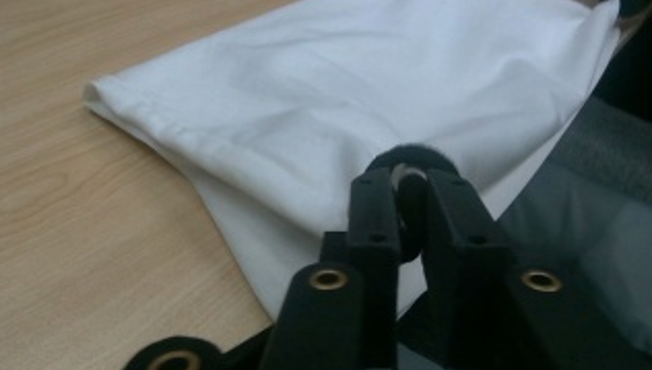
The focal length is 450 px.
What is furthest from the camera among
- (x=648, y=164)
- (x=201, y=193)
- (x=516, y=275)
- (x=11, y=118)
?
(x=648, y=164)

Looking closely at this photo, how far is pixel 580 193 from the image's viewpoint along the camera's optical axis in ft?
1.258

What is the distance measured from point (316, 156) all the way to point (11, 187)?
11.6cm

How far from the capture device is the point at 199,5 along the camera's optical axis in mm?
303

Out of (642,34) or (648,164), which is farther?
(648,164)

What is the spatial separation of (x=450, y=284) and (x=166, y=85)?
176 millimetres

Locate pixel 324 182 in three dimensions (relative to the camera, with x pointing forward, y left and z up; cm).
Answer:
(16.0, 0.0, 0.1)

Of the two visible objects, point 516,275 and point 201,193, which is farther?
point 201,193

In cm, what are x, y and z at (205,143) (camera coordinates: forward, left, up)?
(17.9, 4.7, 1.6)

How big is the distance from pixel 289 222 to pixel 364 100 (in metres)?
0.083

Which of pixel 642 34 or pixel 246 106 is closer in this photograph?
pixel 246 106

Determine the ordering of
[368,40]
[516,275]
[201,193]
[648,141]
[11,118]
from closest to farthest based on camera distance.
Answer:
[516,275] < [201,193] < [11,118] < [368,40] < [648,141]

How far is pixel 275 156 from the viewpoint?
0.550ft

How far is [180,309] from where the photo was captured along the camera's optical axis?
148 mm

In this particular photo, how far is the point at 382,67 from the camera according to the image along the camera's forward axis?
23.6 cm

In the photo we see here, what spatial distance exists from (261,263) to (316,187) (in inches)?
1.28

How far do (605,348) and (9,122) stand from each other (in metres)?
0.234

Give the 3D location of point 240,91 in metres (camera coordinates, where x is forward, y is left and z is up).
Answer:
(0.205, 0.038, 0.042)

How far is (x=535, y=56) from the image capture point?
270 millimetres

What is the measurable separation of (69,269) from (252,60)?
12.0 centimetres

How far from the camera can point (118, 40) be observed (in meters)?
0.262

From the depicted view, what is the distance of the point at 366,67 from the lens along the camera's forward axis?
0.232 metres

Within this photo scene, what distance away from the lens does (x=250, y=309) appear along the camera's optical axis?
5.87 inches
